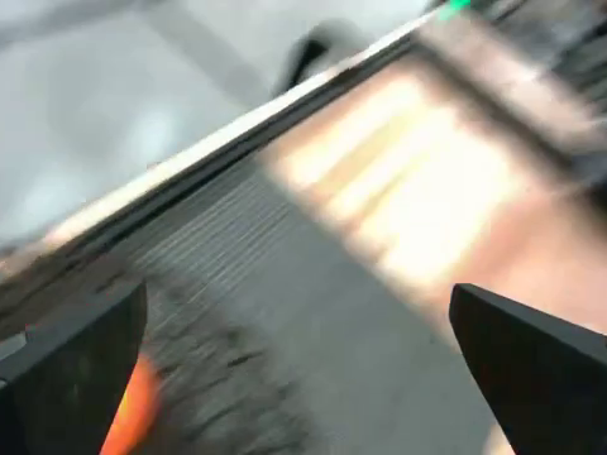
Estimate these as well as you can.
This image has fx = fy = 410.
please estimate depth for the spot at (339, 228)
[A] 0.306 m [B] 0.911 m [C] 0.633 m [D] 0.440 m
[D]
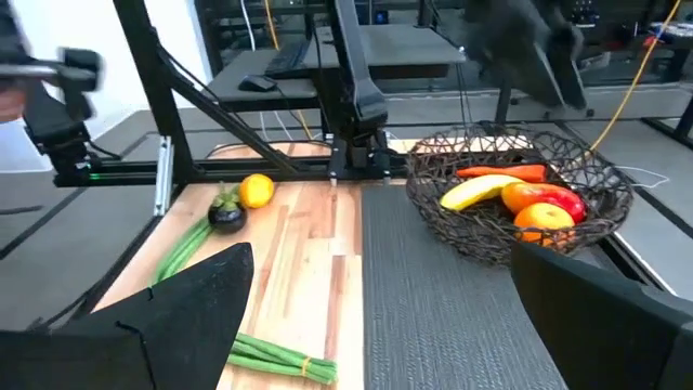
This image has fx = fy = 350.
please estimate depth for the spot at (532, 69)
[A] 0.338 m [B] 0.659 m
[A]
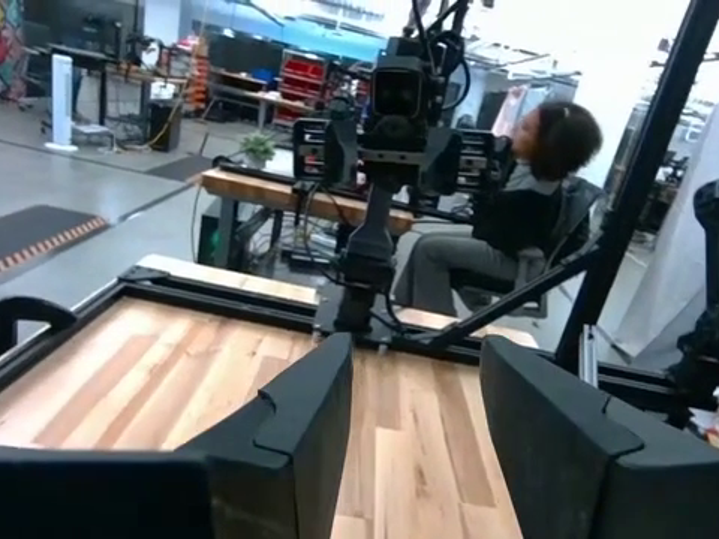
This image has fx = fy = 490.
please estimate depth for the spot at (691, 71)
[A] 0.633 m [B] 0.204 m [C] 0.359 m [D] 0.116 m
[A]
